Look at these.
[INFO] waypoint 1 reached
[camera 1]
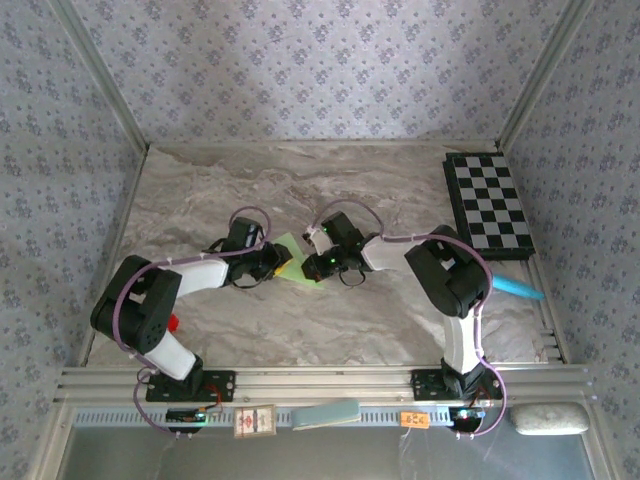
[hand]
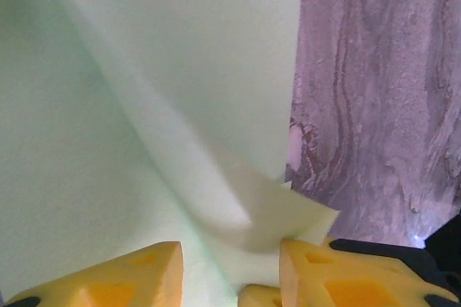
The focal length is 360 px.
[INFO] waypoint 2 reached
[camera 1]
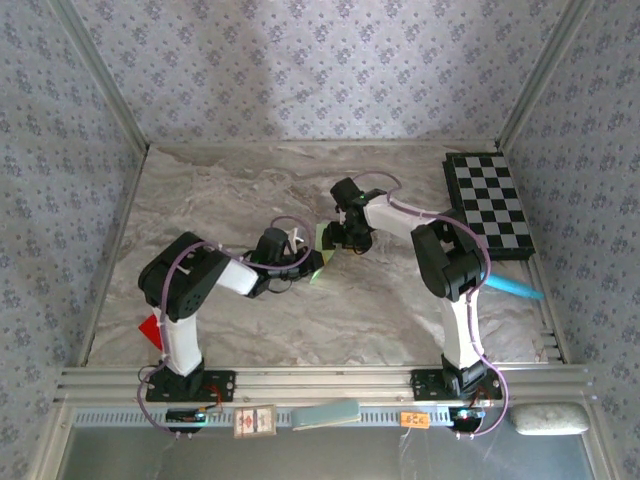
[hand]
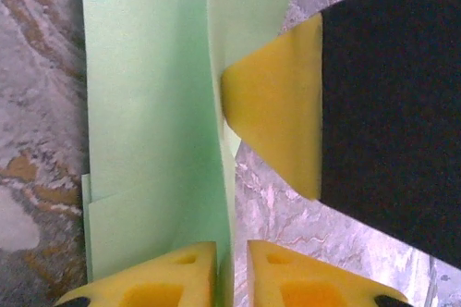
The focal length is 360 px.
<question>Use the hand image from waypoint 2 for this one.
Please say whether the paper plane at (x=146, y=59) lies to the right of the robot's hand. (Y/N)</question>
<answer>N</answer>
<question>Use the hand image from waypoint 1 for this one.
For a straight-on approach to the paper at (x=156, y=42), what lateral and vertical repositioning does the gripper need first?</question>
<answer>1.8cm to the left, 5.2cm up</answer>
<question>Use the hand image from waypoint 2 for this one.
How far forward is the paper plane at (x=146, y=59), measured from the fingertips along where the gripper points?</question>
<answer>Roughly 1.8cm</answer>
